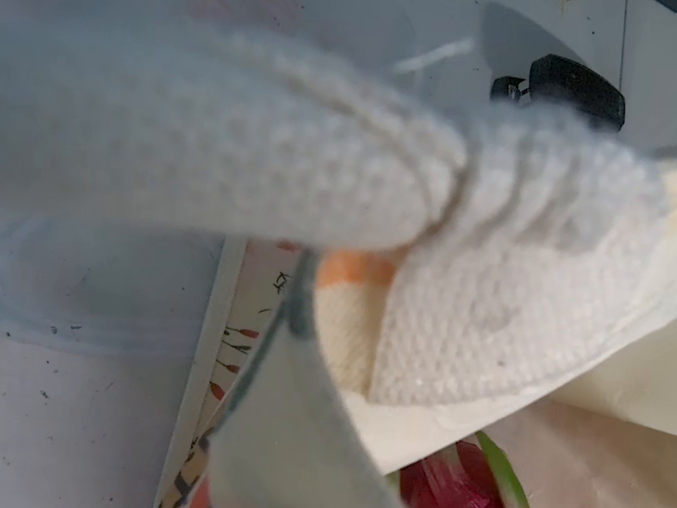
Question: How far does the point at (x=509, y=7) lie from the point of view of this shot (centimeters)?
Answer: roughly 40.7 cm

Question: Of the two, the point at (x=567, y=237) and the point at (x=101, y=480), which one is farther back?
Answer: the point at (x=101, y=480)

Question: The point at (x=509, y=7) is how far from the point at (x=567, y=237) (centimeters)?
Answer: roughly 39.5 cm

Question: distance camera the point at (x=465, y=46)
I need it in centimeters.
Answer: roughly 38.8 cm

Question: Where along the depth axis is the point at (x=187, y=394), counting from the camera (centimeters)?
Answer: roughly 28.6 cm

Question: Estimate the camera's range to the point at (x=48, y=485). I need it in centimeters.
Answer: roughly 25.8 cm

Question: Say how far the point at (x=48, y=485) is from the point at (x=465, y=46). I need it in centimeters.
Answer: roughly 35.7 cm

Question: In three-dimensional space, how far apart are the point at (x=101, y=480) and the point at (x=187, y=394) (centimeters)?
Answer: roughly 5.8 cm

